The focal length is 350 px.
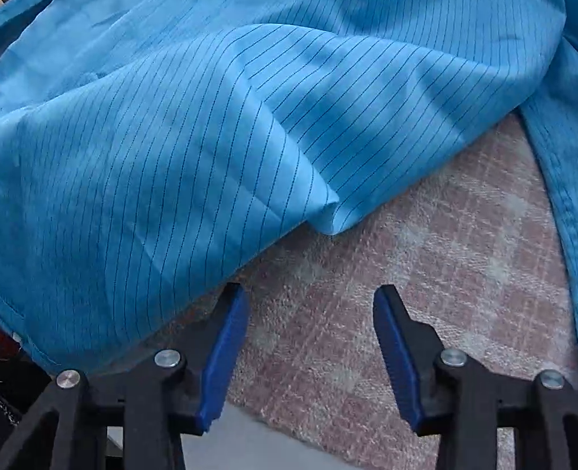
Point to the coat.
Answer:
(252,78)

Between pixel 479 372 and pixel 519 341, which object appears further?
pixel 519 341

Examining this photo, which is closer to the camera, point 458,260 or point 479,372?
point 479,372

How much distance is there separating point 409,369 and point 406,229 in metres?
0.099

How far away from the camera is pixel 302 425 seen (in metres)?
0.148

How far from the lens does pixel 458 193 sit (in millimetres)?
166

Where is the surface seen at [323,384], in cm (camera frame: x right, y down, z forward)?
(1.5, 7.1, 15.3)

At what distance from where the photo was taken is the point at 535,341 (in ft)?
0.435

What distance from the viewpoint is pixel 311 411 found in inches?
5.90

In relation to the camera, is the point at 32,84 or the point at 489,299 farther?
the point at 32,84

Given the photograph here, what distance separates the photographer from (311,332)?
161 mm

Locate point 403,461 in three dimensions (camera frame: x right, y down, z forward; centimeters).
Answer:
(5.1, 10.9, 13.3)

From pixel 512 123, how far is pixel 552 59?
0.081m

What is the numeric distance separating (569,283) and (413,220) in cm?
9.5

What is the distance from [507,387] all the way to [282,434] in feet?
0.371

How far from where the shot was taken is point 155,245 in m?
0.122

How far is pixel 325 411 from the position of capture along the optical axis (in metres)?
0.149

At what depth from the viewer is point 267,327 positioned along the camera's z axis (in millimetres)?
167
